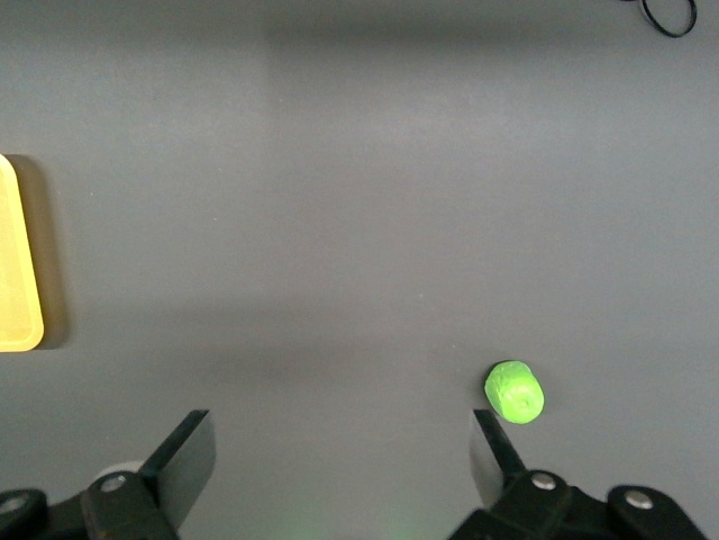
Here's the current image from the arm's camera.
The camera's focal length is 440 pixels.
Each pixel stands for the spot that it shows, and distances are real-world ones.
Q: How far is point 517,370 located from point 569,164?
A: Approximately 10.8 inches
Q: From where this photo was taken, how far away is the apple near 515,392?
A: Approximately 21.5 inches
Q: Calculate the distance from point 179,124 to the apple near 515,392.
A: Approximately 21.2 inches
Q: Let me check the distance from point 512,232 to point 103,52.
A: Approximately 21.9 inches
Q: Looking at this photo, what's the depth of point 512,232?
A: Approximately 22.3 inches
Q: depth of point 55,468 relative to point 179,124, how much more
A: Approximately 3.8 inches
